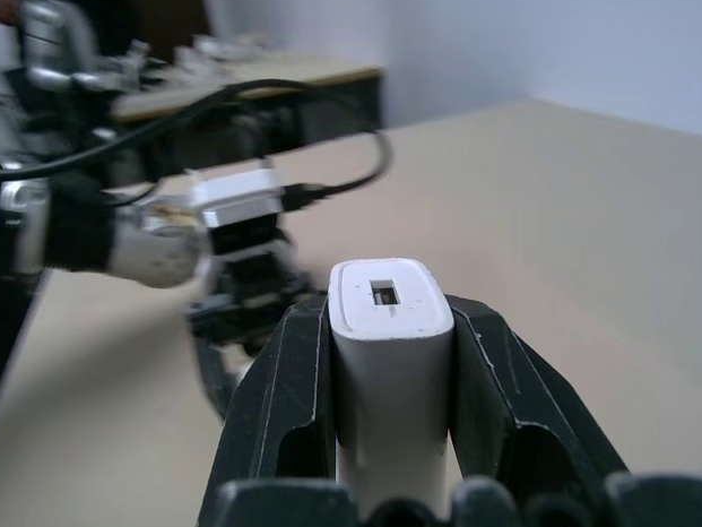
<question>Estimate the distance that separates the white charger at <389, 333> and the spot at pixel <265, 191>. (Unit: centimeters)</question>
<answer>approx. 19.1 centimeters</answer>
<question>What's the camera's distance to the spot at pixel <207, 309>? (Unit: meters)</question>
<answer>approx. 0.263 meters</answer>
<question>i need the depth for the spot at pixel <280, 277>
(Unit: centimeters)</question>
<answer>approx. 28.2 centimeters</answer>
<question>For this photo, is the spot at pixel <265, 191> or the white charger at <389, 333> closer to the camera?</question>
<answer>the white charger at <389, 333></answer>
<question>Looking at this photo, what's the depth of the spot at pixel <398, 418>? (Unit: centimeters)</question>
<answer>approx. 7.9 centimeters</answer>
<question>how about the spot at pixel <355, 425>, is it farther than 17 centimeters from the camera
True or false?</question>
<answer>false</answer>
